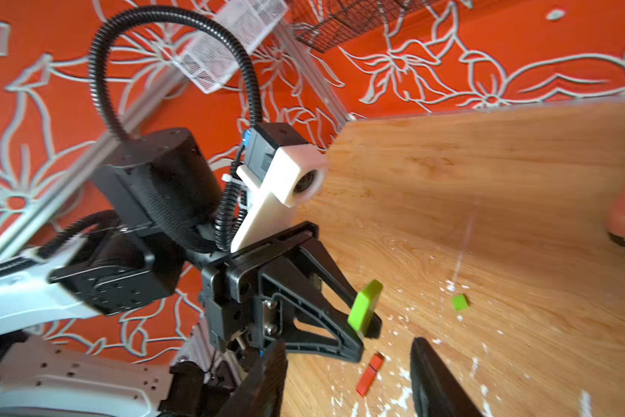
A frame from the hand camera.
- If objects in the photo were listed from top to bottom, which of the lime-green usb drive at (364, 302) or the orange drive at (370, 373) would come later?
- the orange drive
- Would cropping away the left half of this picture keep the part of the small green cover at (460, 302) in view?
- yes
- If the camera may only move in a straight line, which of the orange drive at (370, 373) or the lime-green usb drive at (364, 302) is the shorter trip to bump?
- the lime-green usb drive
- Suppose the arm on whichever side of the frame is closer handles the small green cover at (460, 302). Is that the right-side arm?
- yes
